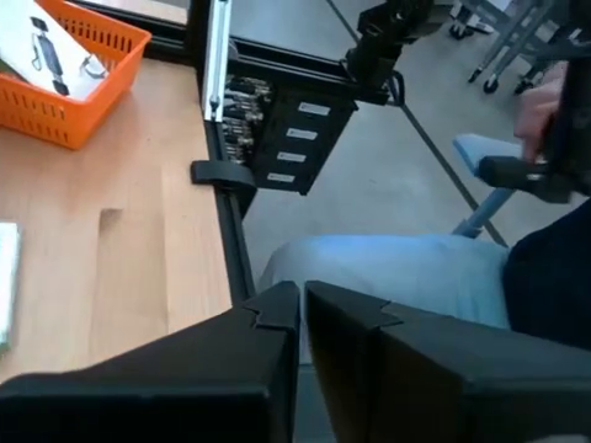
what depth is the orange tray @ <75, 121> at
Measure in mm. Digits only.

290

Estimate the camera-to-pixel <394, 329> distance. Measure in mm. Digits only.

62

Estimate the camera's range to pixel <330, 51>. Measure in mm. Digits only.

2892

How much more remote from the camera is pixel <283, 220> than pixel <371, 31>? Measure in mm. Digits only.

979

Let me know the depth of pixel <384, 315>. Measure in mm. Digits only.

71

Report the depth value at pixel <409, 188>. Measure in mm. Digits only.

2001

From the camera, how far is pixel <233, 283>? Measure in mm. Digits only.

289

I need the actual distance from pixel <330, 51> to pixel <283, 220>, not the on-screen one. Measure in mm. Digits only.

1867

